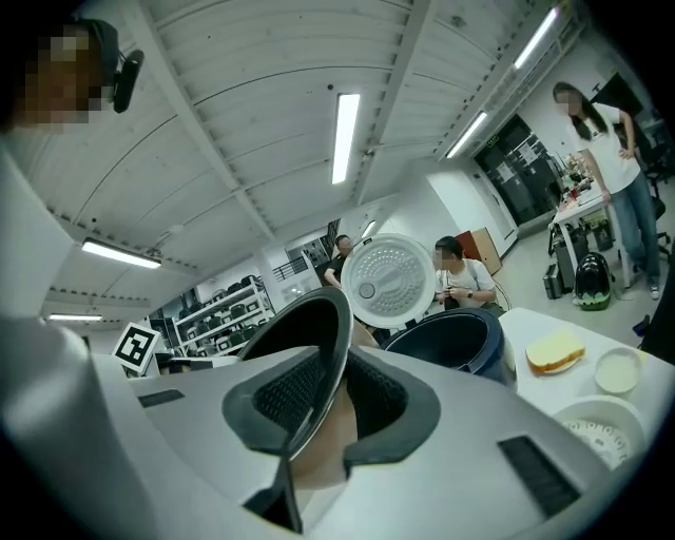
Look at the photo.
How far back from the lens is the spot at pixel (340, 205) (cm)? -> around 352 centimeters
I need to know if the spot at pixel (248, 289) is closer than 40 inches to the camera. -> no
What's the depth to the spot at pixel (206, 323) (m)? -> around 2.55 meters
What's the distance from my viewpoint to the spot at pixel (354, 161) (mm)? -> around 2386 millimeters
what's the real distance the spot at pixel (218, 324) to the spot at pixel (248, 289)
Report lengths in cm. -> around 100 centimeters
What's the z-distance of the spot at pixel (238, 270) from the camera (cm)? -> around 398 centimeters
